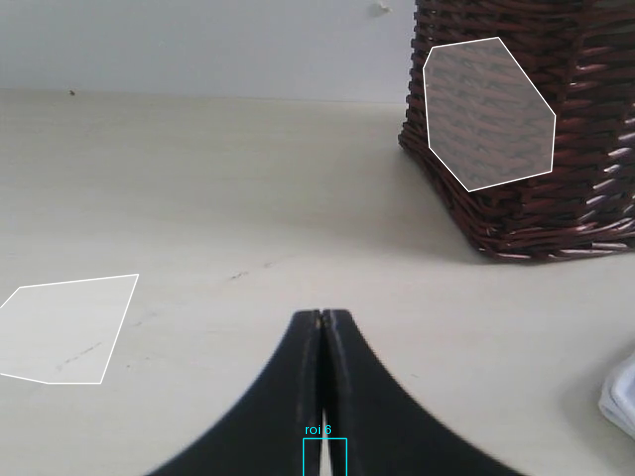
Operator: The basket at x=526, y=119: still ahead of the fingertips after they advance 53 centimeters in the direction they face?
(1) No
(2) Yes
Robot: 1
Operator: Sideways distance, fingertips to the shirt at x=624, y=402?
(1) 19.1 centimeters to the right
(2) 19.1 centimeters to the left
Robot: 1
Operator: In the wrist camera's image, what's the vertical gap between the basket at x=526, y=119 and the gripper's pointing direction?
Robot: 1.3 centimeters up
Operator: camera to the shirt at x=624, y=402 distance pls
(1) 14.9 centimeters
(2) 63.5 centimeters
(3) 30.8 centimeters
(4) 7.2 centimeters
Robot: 3
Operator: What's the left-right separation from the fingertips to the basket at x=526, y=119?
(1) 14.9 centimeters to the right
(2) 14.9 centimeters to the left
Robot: 1
